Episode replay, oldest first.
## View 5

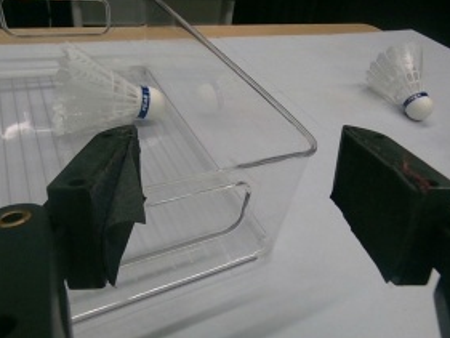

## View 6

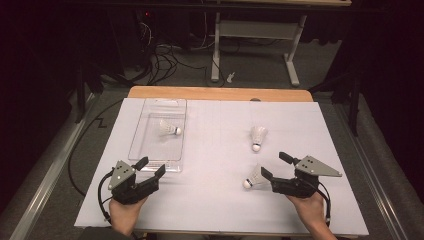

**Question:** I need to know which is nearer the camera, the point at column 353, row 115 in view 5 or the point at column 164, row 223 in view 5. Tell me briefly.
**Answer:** The point at column 164, row 223 in view 5 is closer.

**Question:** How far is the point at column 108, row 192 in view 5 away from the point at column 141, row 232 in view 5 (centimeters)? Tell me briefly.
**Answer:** 6.1 centimeters or so.

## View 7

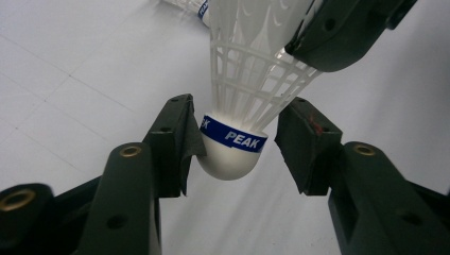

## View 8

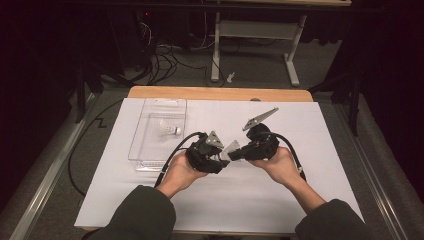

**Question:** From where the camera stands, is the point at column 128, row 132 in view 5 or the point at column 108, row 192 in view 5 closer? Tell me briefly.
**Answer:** It looks like the point at column 108, row 192 in view 5 is nearer.

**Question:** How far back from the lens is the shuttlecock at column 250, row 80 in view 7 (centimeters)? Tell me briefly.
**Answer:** Maybe 7.4 centimeters.

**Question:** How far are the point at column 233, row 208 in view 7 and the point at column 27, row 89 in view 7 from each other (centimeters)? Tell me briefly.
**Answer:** Around 20.5 centimeters, point to point.

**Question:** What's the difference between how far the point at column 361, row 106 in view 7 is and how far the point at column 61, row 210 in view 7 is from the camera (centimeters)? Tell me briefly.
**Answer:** Around 14.0 centimeters, I think.

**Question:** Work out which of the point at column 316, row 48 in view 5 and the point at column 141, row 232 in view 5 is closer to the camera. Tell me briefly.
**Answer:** That would be the point at column 141, row 232 in view 5.

